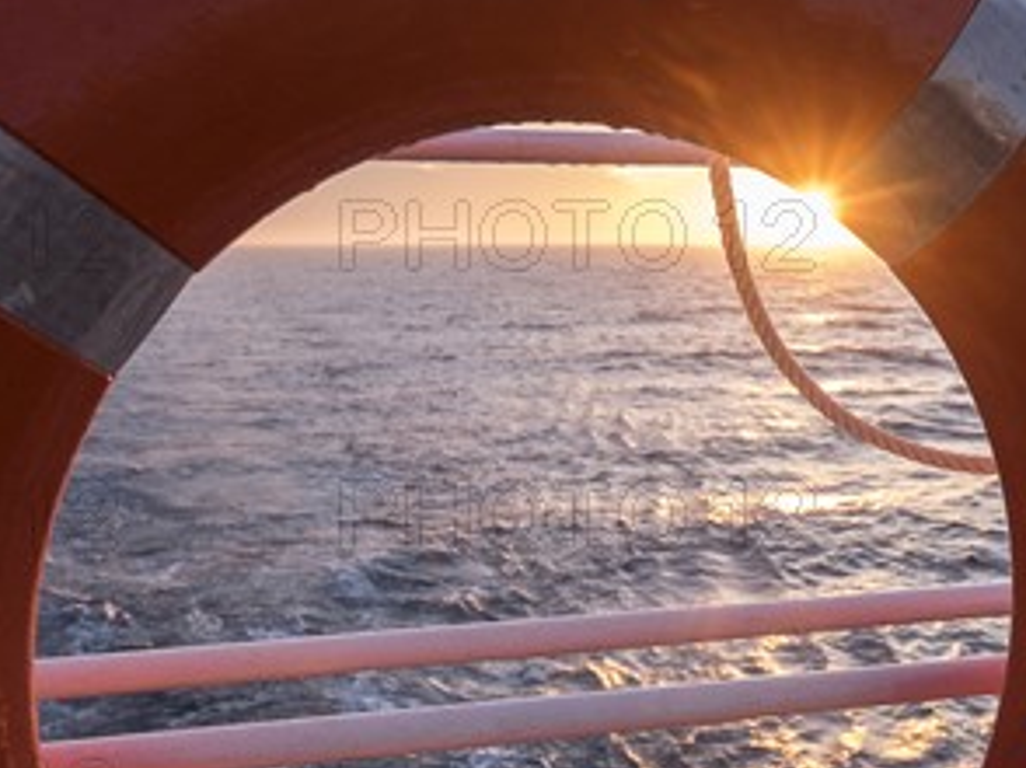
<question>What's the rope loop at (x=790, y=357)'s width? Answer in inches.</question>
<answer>0.4 inches</answer>
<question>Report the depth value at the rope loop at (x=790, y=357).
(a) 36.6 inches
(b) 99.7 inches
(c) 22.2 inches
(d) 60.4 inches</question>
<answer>(a) 36.6 inches</answer>
